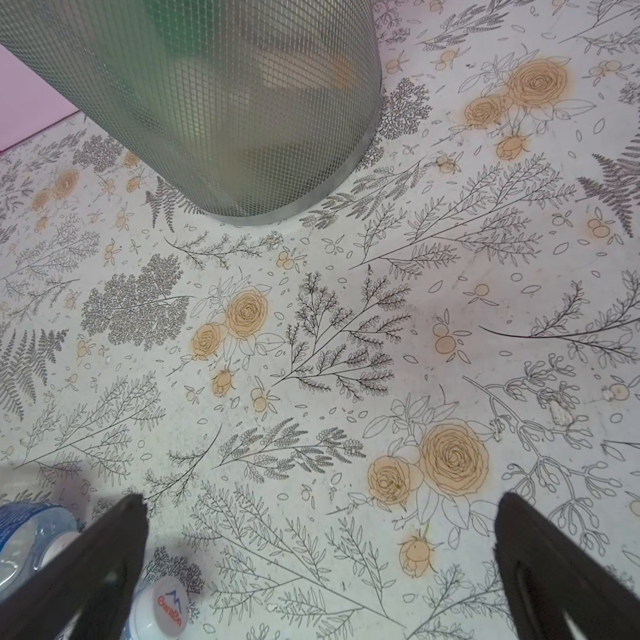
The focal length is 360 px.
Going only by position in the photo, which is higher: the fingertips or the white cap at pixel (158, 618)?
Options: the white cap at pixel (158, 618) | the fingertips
the fingertips
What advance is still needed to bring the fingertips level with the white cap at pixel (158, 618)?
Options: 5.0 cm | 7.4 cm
5.0 cm
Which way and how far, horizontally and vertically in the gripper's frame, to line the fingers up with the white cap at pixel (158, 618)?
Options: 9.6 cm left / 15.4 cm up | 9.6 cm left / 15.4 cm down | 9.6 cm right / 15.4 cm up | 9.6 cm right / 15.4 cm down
9.6 cm left / 15.4 cm down
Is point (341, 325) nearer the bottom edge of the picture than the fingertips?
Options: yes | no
no
